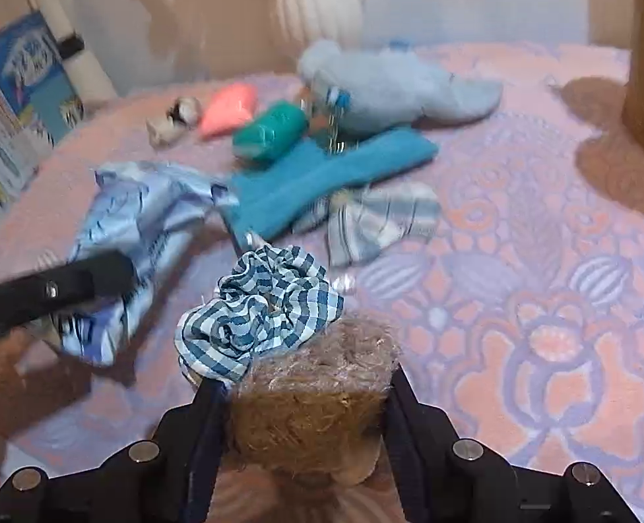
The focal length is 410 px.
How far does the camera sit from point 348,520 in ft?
0.380

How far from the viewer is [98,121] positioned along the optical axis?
417 millimetres

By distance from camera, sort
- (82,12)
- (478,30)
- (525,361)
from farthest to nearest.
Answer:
1. (82,12)
2. (478,30)
3. (525,361)

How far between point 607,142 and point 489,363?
17.8cm

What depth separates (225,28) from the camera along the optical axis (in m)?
0.424

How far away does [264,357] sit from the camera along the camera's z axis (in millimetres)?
109

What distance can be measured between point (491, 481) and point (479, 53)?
1.189 feet

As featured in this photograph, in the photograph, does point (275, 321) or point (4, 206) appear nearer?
point (275, 321)

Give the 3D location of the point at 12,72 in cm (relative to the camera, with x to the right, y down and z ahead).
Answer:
(-39.9, -25.2, 37.4)

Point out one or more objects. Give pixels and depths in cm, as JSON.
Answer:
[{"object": "striped cloth", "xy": [381, 221], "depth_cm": 19.7}, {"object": "blue checked scrunchie", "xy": [259, 310], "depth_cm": 12.1}, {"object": "pink pouch", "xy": [229, 109], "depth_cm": 31.6}, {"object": "teal roll", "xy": [272, 132], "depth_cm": 25.8}, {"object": "light-blue plush toy", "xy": [394, 92], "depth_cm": 22.5}, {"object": "teal towel", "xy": [328, 178], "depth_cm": 21.9}]

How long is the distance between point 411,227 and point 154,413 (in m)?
0.150

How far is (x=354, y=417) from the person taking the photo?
0.331ft

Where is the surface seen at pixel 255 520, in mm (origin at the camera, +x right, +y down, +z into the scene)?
(-22, 91, 122)

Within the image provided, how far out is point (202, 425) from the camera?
0.283ft

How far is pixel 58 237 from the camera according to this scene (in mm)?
286

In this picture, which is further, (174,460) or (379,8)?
(379,8)

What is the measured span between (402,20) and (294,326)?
1.300 ft

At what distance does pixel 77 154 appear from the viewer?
0.379 metres
